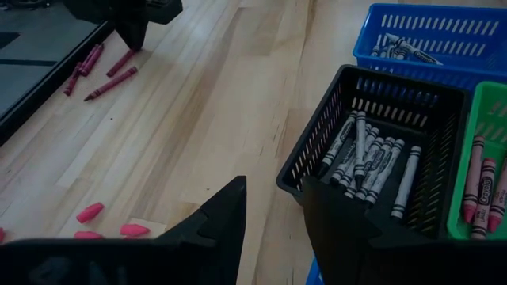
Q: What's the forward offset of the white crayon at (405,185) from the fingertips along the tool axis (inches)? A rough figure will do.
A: 4 inches more.
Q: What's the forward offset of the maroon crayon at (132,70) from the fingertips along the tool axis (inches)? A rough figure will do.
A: 13 inches more.
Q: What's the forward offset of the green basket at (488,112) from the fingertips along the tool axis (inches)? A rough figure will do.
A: 5 inches more.
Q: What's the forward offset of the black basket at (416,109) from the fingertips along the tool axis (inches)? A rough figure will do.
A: 6 inches more.
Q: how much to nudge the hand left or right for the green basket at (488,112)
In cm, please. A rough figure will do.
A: That's 20 centimetres right.
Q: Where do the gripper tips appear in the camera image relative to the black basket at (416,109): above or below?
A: The gripper tips appear below the black basket at (416,109) in the camera image.
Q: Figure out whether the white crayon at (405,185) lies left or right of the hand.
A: It's right for the white crayon at (405,185).
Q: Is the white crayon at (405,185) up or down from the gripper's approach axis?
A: Go down.
